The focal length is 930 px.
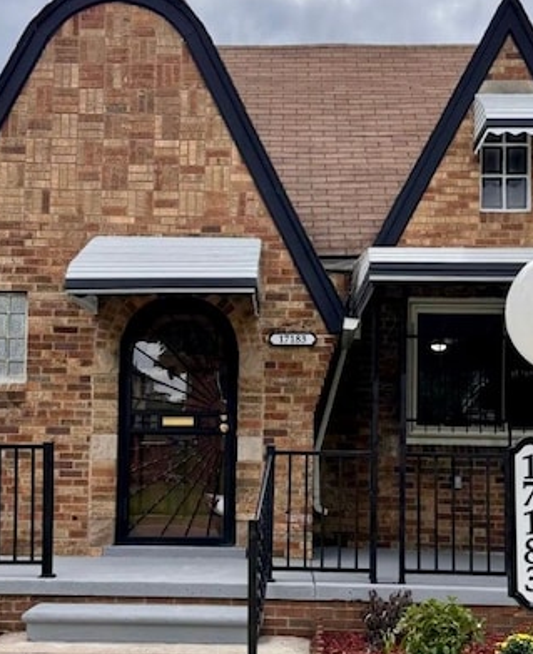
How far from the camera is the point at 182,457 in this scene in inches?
346

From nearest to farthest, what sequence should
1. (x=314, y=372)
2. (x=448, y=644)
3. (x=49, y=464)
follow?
(x=448, y=644), (x=49, y=464), (x=314, y=372)

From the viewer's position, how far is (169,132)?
9007mm

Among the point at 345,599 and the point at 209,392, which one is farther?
the point at 209,392

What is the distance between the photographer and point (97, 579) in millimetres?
7239

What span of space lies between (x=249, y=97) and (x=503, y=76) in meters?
3.90

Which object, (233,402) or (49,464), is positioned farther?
(233,402)

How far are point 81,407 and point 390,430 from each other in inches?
127

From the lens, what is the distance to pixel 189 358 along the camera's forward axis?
888cm

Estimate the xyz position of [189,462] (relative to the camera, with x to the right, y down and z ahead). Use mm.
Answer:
(-732, 1288, 8798)

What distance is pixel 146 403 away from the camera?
29.0 ft

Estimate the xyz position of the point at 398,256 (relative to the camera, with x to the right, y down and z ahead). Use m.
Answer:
(1.07, -0.57, 7.52)

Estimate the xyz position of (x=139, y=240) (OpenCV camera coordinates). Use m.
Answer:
(-1.19, -0.81, 8.67)

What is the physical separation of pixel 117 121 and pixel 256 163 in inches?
55.6

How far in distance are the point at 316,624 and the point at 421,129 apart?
6.75m

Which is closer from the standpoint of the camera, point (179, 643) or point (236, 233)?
point (179, 643)

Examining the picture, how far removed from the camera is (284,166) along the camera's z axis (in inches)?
436

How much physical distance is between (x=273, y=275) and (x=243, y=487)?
2.02 meters

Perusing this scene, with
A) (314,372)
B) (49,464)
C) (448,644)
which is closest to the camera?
(448,644)

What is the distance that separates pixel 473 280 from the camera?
756 centimetres

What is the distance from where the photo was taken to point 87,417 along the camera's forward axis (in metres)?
8.69

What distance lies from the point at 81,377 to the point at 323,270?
8.17 feet

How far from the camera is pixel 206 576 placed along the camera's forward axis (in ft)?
24.5
